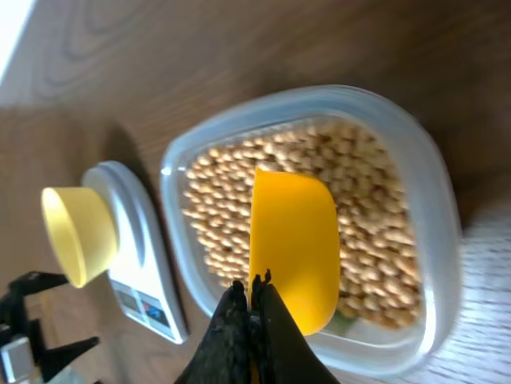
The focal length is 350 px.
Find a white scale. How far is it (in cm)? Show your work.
Location: (139, 275)
Opposite edges: (108, 161), (156, 332)
Span in pixels = √((156 − 108)² + (332 − 161)²) = 178 px
Actual span ≈ 22.3 cm
Distance from the camera = focal length × actual span / span in pixels = 350 × 22.3 / 178 = 43.8 cm
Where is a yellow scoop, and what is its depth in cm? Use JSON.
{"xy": [293, 230], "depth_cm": 11.6}
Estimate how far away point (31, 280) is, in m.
0.456
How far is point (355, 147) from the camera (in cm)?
14.4
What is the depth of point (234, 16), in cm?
24.2
